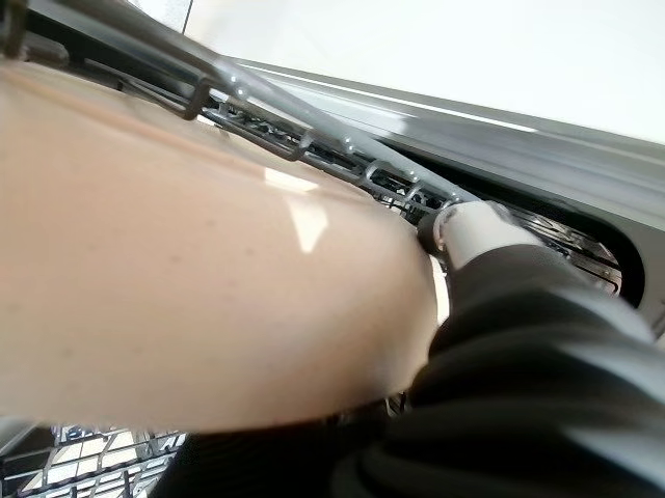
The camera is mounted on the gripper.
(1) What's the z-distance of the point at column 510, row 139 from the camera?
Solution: 18.8 cm.
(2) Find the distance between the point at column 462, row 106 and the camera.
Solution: 20.2 cm.
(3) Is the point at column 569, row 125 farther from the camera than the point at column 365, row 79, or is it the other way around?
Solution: The point at column 365, row 79.
